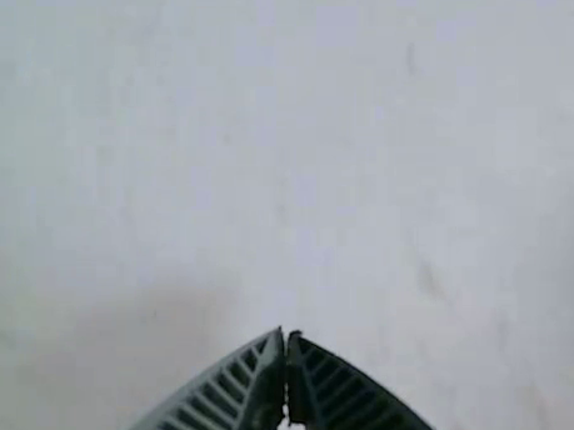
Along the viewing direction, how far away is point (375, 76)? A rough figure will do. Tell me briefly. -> The distance from the camera to point (375, 76) is 17 centimeters.
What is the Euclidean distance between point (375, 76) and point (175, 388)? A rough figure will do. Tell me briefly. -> A string stretched from point (375, 76) to point (175, 388) would measure 11 centimeters.
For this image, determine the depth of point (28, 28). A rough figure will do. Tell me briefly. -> Looking through the camera, point (28, 28) is about 18 centimeters away.
